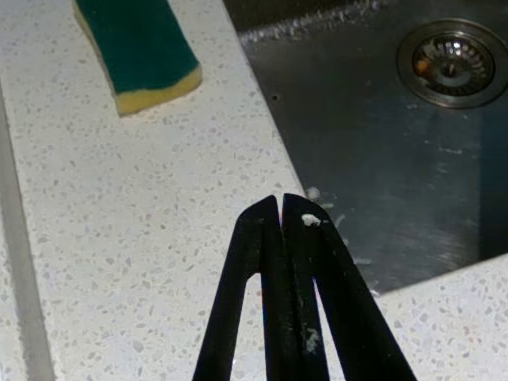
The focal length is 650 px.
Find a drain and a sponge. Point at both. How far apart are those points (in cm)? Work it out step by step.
Drain: pixel (455, 62), depth ≈ 66.8 cm
Sponge: pixel (135, 38), depth ≈ 39.0 cm
Difference across the image ≈ 29.8 cm
Depth difference = 66.8 − 39.0 = 27.8 cm
Straight-line distance = √(difference across the image² + depth difference²) = √(29.8² + 27.8²) = 40.8 cm
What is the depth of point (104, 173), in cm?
37.6
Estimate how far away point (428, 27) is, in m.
0.69
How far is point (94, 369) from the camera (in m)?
0.33
